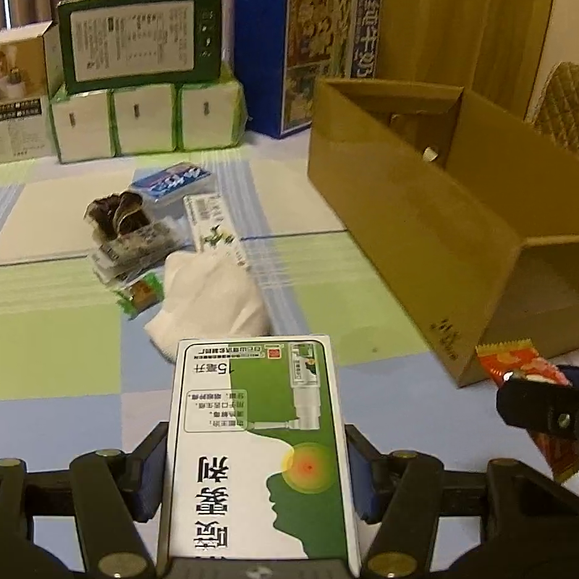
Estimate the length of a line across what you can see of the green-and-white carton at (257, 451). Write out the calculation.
True size ≈ 5.3 cm
Opposite edges: (168, 448), (346, 455)
Size in pixels = √((346 − 168)² + (455 − 448)²) = 178 px
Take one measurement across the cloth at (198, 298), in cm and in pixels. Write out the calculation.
True size ≈ 7.3 cm
Opposite edges: (161, 309), (255, 283)
Size in pixels = √((255 − 161)² + (309 − 283)²) = 98 px
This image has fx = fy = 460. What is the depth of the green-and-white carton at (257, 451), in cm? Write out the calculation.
Depth = focal length × true size ÷ size in pixels = 460 × 5.3 ÷ 178 = 13.7 cm
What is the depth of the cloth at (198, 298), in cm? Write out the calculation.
Depth = focal length × true size ÷ size in pixels = 460 × 7.3 ÷ 98 = 34.3 cm
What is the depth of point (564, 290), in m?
0.28
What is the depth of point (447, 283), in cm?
31.5
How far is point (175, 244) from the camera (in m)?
0.42
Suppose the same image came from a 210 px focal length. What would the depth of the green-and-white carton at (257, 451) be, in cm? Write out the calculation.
Depth = focal length × true size ÷ size in pixels = 210 × 5.3 ÷ 178 = 6.3 cm
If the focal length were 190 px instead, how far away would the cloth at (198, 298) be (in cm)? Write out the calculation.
Depth = focal length × true size ÷ size in pixels = 190 × 7.3 ÷ 98 = 14.2 cm
